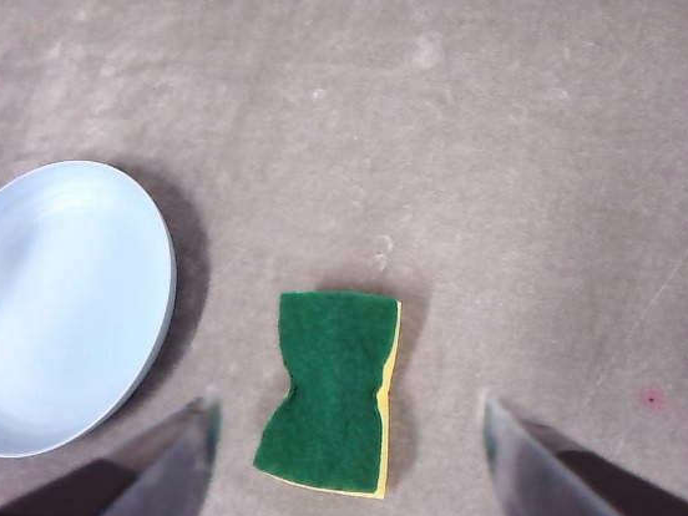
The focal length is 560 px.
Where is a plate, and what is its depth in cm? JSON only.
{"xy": [61, 273], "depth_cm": 38.8}
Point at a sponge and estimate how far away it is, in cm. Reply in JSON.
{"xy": [324, 439], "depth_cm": 27.7}
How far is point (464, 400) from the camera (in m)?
0.296
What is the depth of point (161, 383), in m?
0.352
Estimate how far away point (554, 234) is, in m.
0.306
